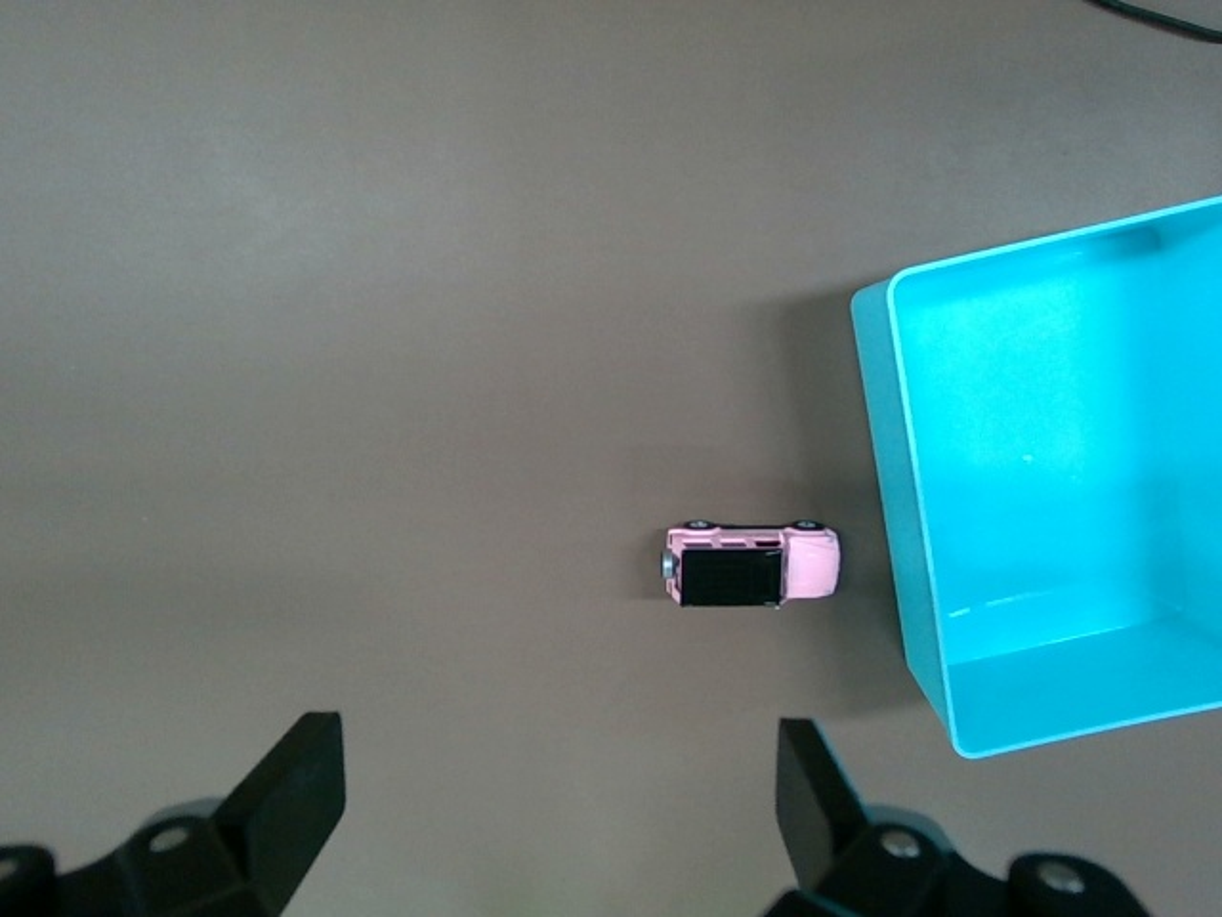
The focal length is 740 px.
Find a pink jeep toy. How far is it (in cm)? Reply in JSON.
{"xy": [715, 564], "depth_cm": 50.8}
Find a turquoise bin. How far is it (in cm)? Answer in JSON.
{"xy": [1041, 373], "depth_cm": 53.1}
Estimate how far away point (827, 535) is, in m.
0.528
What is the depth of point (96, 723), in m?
0.582
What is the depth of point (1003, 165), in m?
0.510
